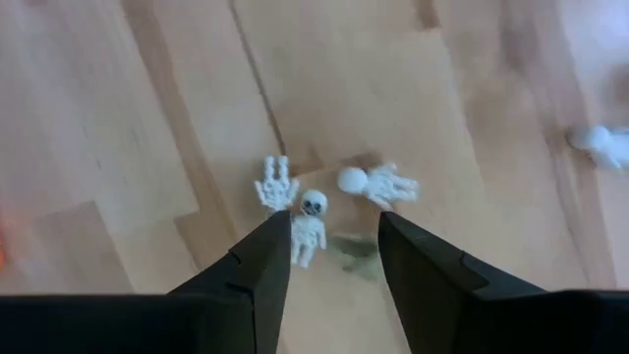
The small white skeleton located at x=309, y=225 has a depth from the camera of 140 mm.
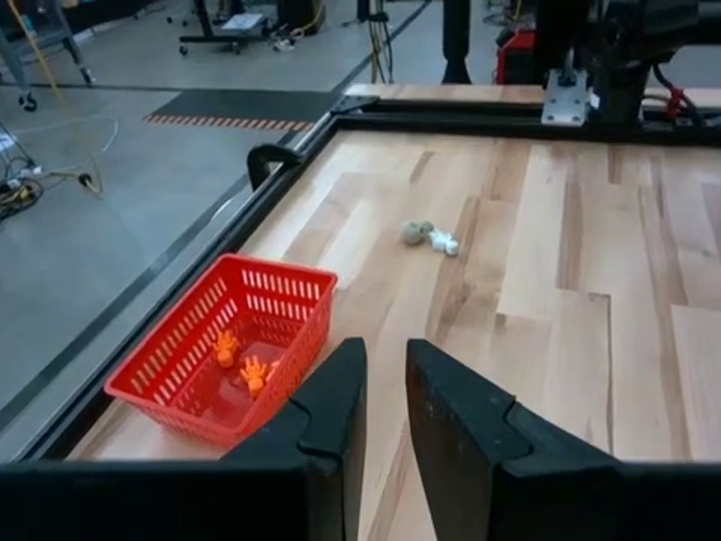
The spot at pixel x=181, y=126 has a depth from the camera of 2988 mm.
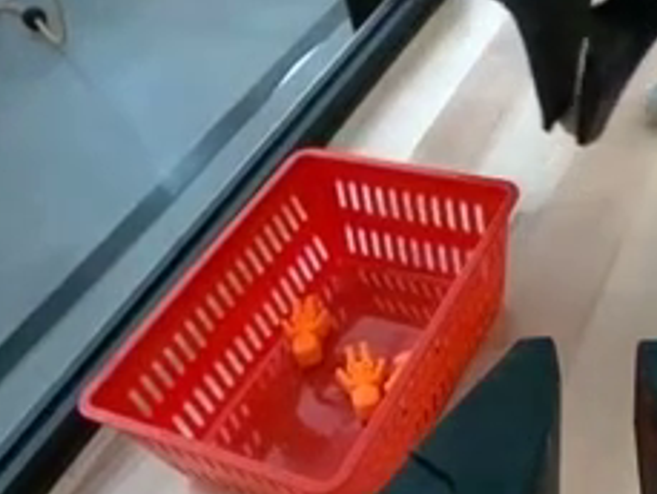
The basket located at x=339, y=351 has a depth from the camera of 408 mm.
